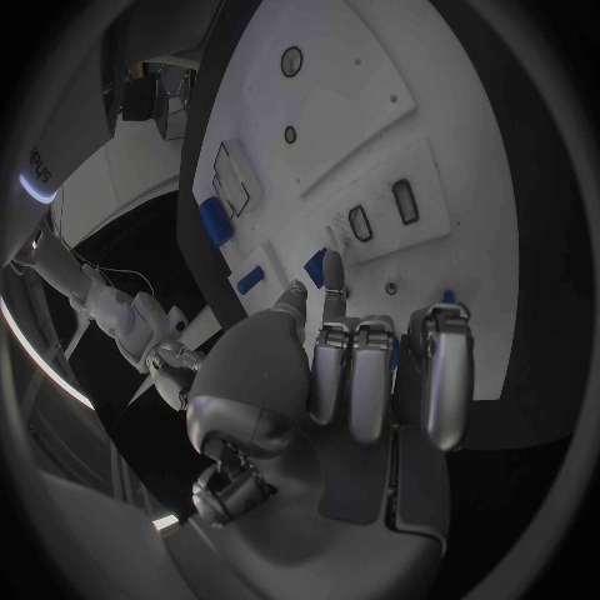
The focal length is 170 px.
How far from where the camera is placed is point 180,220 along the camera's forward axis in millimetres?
402

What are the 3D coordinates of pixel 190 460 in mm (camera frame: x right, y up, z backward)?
(-847, -954, -877)

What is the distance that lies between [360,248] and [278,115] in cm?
11.5

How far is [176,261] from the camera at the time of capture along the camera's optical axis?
121.5 centimetres

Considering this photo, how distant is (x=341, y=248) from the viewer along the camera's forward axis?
139 mm

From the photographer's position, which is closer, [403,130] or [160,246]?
[403,130]

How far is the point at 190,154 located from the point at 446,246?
15.54 inches

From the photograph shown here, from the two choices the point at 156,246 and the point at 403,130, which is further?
the point at 156,246

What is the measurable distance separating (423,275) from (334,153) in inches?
3.94

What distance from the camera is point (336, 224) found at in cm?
13.0

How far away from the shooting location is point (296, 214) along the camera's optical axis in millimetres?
159

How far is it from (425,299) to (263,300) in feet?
0.70

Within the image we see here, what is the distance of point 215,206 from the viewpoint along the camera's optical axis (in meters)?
0.22

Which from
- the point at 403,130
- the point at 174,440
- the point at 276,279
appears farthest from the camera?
the point at 174,440

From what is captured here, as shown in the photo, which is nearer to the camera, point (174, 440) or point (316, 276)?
point (316, 276)

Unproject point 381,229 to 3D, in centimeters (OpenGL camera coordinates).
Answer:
(5.7, 4.2, -11.0)

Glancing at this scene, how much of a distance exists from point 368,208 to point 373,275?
0.05 m

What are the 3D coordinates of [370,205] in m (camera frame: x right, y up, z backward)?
(0.047, 0.055, -0.107)

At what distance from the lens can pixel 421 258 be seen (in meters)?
0.11

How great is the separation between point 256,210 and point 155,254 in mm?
1523

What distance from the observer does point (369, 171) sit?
96 mm

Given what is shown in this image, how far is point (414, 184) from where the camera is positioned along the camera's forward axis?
82 millimetres

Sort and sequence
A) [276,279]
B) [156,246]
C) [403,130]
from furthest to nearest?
[156,246]
[276,279]
[403,130]
